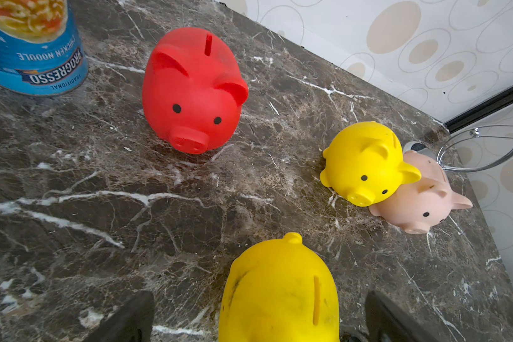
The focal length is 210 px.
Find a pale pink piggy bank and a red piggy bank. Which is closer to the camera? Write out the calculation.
Pale pink piggy bank: at (421, 203), depth ≈ 29.9 cm
Red piggy bank: at (194, 84), depth ≈ 18.1 cm
Comparison: 18.1 < 29.9
Closer: red piggy bank
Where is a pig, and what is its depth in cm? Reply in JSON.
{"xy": [366, 171], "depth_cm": 27.3}
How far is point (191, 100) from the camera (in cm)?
18.4
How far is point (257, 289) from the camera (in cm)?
15.6
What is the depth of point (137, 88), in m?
0.264
